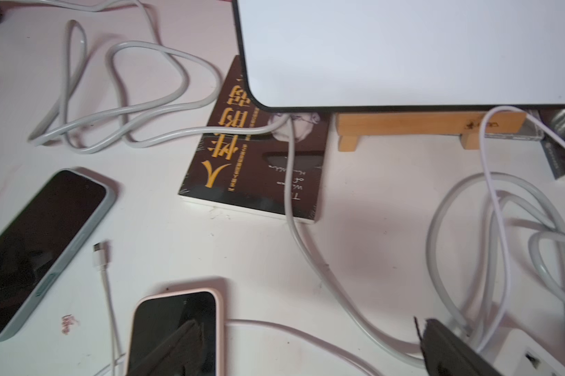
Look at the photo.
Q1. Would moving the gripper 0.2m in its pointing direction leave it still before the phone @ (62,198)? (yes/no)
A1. no

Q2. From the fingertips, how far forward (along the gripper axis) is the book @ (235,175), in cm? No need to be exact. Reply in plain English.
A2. The gripper's remaining advance to be level with the book @ (235,175) is 17cm.

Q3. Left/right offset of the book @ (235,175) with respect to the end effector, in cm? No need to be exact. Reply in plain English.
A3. Measured left/right from the fingertips, the book @ (235,175) sits 8cm to the left.

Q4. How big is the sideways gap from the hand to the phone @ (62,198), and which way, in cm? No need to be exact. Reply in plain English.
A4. For the fingers to line up with the phone @ (62,198), the hand should shift 26cm to the left.

